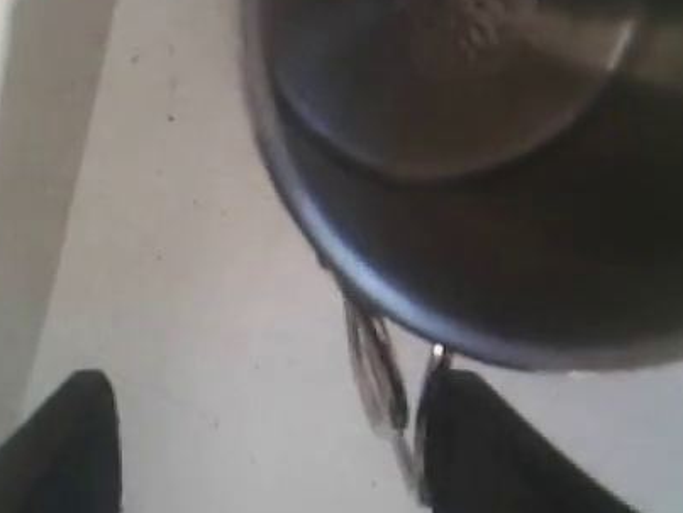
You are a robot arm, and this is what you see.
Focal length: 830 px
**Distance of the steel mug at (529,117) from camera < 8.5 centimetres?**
No.

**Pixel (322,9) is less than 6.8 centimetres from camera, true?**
No.

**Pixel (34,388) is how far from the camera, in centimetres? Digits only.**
16.6

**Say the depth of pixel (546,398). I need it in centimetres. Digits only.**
18.3

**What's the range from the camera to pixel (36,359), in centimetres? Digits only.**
16.5

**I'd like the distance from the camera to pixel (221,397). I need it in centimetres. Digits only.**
17.2

